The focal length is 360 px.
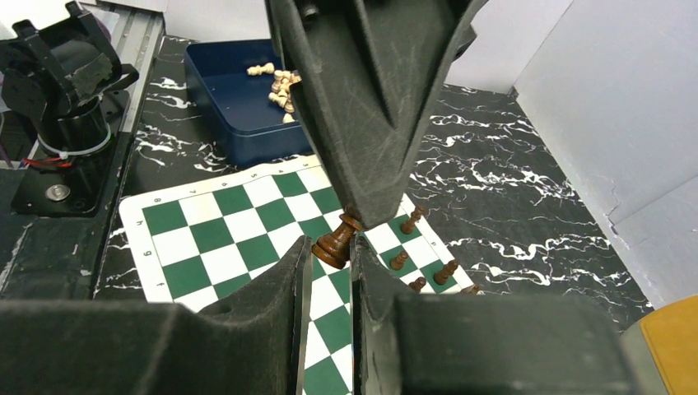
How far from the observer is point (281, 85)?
54.8 centimetres

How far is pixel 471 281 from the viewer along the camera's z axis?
442 mm

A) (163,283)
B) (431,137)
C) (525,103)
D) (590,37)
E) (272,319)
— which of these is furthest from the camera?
(525,103)

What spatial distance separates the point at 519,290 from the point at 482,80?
53.3cm

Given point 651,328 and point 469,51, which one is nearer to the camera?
point 651,328

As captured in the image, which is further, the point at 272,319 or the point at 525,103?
the point at 525,103

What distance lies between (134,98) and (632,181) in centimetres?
76.1

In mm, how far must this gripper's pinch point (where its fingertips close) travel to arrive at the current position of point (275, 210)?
285

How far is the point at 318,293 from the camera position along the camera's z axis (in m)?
0.375

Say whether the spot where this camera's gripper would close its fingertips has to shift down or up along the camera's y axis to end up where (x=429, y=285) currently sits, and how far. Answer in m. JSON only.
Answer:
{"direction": "down", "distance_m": 0.082}

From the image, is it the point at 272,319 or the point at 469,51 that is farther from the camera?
the point at 469,51

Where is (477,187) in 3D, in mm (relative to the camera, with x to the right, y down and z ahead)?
(202, -22, 562)

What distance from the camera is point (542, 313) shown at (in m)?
0.033

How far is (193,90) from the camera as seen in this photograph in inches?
19.07

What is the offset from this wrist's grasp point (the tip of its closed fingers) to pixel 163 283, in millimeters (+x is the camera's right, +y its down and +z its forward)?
(-169, 61, 188)

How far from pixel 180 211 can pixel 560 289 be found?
494mm

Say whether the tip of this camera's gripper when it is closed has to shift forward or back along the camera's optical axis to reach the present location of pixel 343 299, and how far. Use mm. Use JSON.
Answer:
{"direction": "forward", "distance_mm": 229}

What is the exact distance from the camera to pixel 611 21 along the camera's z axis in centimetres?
62.2

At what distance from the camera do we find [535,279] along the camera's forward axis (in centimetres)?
47.9

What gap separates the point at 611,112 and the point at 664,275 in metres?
0.280

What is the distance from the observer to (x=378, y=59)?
118mm

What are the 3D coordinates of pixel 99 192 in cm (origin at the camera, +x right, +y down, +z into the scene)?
(-26.2, -0.9, 37.0)

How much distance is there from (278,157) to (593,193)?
0.551 m

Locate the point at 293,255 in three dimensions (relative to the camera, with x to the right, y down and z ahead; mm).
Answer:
(-18, 18, 116)

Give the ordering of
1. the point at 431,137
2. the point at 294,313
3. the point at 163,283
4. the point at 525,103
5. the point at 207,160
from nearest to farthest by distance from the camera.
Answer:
the point at 294,313
the point at 163,283
the point at 207,160
the point at 431,137
the point at 525,103

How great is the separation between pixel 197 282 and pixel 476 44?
0.691 metres

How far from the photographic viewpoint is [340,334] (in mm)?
356
